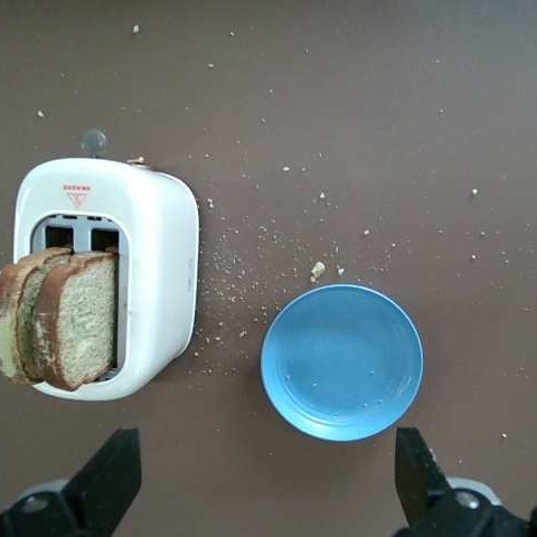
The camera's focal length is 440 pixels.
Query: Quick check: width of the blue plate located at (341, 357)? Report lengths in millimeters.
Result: 195
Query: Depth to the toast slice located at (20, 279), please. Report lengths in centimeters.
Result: 32.0
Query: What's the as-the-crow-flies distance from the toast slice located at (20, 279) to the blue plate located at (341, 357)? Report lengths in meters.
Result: 0.360
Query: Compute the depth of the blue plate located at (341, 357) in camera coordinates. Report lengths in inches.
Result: 21.5
